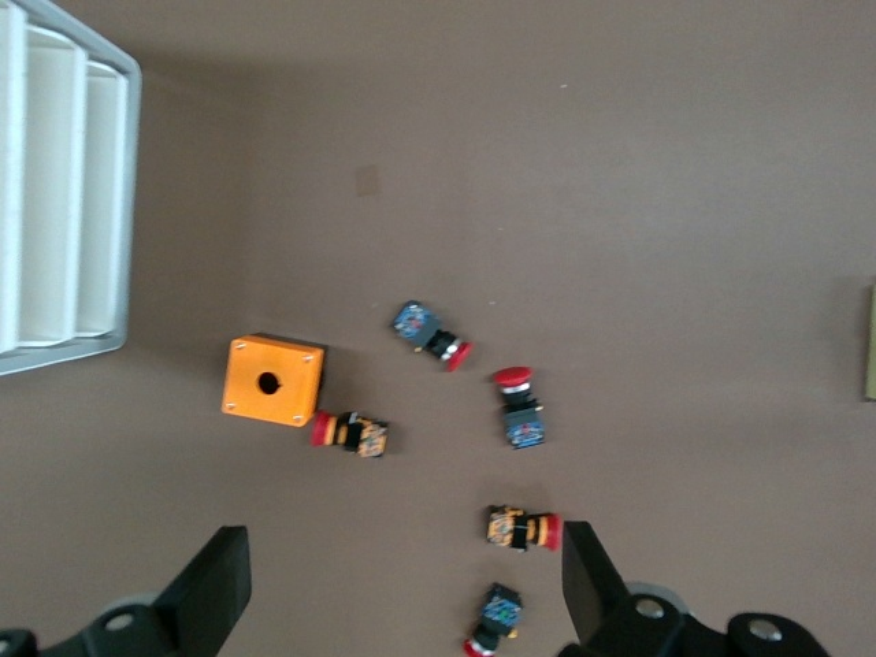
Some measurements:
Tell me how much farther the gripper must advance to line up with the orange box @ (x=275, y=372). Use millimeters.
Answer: 330 millimeters
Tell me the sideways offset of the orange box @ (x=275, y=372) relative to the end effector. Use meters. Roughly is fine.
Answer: Left 0.15 meters
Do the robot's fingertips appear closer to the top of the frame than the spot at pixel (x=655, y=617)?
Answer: Yes
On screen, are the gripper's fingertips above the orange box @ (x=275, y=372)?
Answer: No
